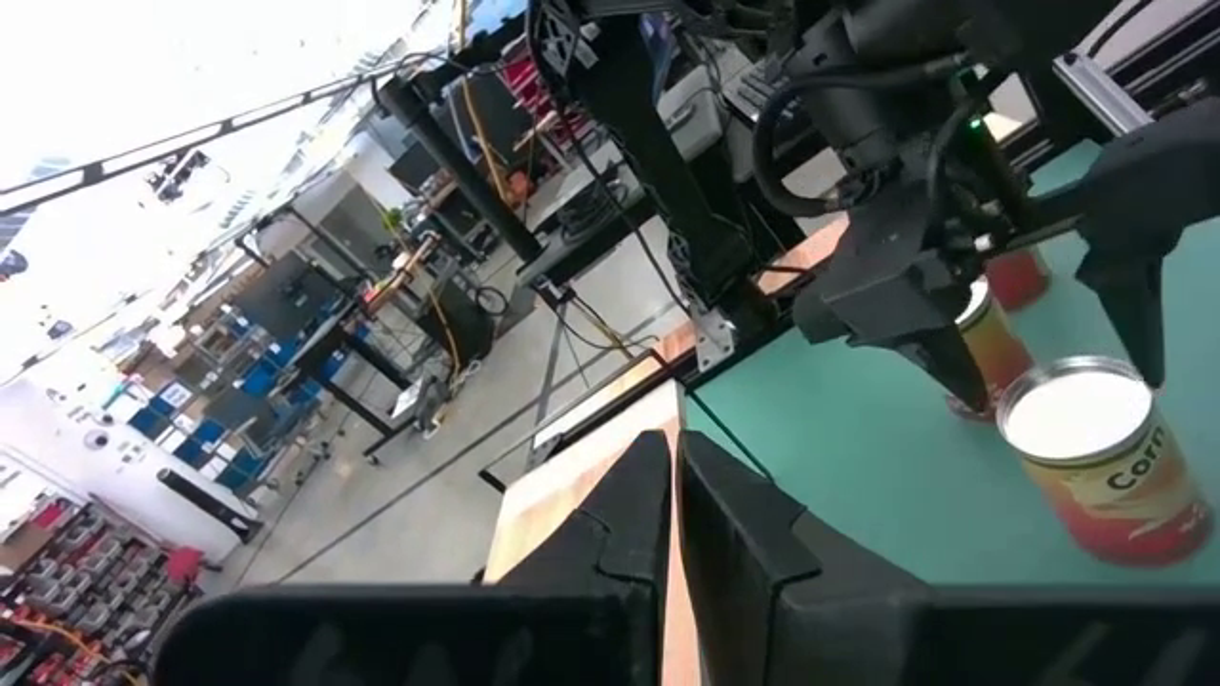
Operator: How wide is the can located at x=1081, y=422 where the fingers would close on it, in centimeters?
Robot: About 6.6 centimeters across.
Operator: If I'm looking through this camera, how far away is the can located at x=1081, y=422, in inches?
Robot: Estimated at 11.9 inches.
